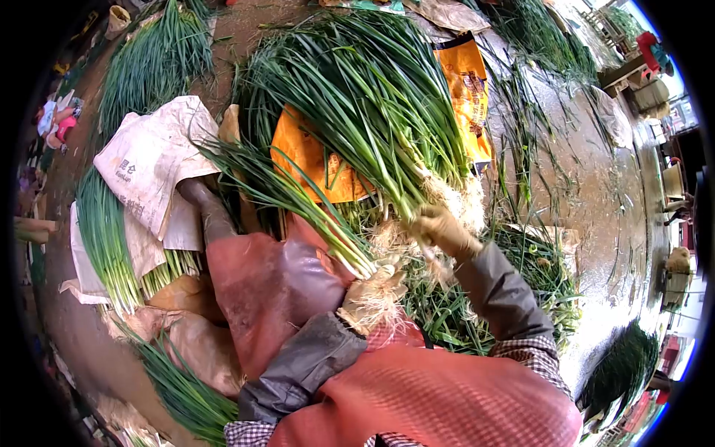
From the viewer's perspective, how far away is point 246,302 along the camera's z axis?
0.36m

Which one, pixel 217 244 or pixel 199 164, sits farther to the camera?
pixel 199 164

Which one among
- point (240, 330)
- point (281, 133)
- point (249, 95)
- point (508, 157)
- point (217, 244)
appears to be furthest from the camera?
point (508, 157)

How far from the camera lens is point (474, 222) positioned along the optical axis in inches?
27.31

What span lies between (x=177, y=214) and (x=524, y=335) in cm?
104.3

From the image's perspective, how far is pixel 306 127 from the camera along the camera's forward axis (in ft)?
1.85

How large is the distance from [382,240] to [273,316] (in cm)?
34.4

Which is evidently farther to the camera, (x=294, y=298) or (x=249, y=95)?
(x=249, y=95)

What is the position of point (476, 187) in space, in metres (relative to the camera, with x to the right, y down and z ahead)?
(0.339, -0.113, 0.623)

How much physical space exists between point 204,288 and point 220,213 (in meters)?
0.30

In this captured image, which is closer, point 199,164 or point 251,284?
point 251,284

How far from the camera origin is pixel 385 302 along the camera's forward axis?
353mm

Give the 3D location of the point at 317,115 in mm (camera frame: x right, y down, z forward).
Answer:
(-119, -281, 535)

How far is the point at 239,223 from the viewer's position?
674 millimetres

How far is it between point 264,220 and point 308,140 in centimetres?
27.2

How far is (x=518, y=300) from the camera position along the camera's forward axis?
30.6 cm

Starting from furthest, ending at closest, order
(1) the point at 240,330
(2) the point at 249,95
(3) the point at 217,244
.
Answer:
(2) the point at 249,95 > (3) the point at 217,244 > (1) the point at 240,330

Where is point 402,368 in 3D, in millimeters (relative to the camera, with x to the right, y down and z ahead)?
(52, 192, 259)

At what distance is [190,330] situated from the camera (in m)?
0.55

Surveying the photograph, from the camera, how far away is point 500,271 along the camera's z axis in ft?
1.09

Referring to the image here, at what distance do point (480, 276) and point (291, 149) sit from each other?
526mm

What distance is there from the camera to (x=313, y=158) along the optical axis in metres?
0.58

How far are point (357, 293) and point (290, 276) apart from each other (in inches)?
4.43
